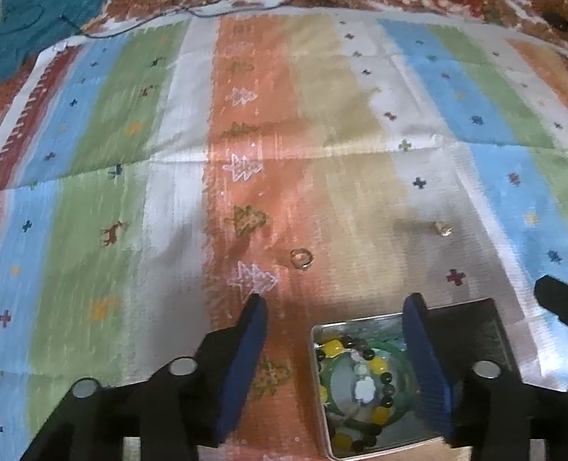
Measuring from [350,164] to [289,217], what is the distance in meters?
0.099

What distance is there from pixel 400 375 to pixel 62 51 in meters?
0.802

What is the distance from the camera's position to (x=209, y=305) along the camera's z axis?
28.3 cm

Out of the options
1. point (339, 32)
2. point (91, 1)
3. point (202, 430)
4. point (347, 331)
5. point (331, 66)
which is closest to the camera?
point (202, 430)

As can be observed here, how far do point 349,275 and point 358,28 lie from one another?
0.501m

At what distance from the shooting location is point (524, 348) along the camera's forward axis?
0.811 feet

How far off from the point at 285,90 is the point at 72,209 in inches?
12.37

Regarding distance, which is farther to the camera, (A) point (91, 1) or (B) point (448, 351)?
(A) point (91, 1)

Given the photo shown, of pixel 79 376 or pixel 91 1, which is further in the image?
pixel 91 1

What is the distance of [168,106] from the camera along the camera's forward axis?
0.433 meters

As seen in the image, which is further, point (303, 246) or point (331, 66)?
point (331, 66)

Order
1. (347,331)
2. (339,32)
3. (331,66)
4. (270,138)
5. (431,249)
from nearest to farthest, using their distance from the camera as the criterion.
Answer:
(347,331) → (431,249) → (270,138) → (331,66) → (339,32)

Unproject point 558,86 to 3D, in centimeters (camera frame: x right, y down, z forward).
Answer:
(58.0, -31.4, 52.4)

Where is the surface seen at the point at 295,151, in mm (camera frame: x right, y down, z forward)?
(12, -90, 388)

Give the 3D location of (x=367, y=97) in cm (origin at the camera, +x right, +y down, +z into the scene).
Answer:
(11.2, -18.6, 44.5)

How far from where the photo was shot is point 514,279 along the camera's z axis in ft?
0.957

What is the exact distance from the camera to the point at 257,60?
490 mm

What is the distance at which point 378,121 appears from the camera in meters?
0.414

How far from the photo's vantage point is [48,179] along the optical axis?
0.366 meters

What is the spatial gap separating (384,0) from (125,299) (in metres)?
0.796

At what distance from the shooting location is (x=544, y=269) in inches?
11.66

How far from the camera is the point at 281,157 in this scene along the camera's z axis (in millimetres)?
383

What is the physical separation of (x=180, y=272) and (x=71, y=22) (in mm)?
720
